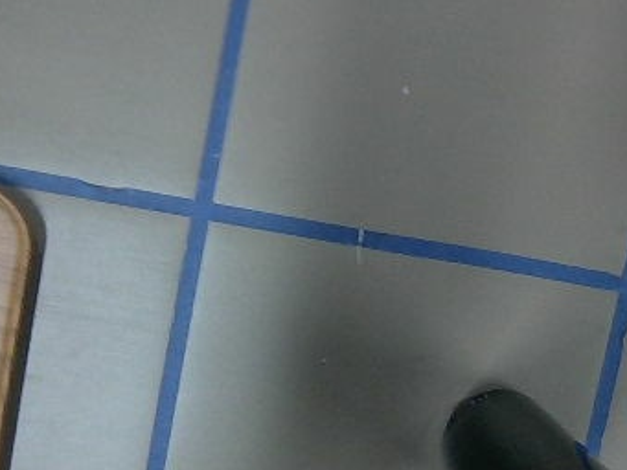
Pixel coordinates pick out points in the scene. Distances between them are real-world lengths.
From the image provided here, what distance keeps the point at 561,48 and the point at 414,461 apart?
24.5 centimetres

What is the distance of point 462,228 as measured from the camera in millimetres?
467

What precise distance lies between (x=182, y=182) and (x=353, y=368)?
13.9 centimetres

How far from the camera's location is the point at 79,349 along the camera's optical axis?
472mm

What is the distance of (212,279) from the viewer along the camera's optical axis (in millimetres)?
469

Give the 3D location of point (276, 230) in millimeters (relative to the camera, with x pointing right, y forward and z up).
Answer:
(-20, 467, 2)

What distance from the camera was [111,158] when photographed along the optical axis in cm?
46.4

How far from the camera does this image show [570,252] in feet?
1.537

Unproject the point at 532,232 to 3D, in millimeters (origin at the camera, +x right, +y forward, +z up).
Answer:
(122, 467, 2)

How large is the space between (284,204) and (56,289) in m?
0.131

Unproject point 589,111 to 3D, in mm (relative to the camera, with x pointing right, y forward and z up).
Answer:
(152, 462, 69)

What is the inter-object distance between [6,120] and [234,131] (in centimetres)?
11.9

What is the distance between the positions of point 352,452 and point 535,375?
4.45 inches

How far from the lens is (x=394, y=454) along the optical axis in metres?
0.478

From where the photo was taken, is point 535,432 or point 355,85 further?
point 355,85

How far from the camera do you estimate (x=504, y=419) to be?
0.423m

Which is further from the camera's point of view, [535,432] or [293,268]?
[293,268]

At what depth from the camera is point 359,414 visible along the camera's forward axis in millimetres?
476

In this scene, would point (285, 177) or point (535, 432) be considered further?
point (285, 177)

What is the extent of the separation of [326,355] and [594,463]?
0.542 ft

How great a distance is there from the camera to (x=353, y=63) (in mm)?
460
